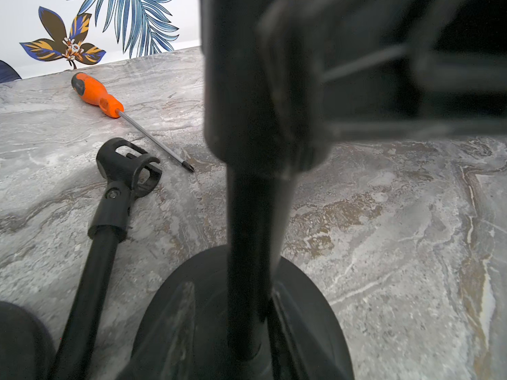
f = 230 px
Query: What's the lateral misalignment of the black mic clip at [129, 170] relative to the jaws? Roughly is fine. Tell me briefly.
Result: 83mm left, more or less.
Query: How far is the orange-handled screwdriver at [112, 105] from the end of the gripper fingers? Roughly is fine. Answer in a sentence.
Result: The gap is 280mm.
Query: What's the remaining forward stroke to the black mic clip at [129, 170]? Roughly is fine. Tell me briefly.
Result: Looks like 102mm.
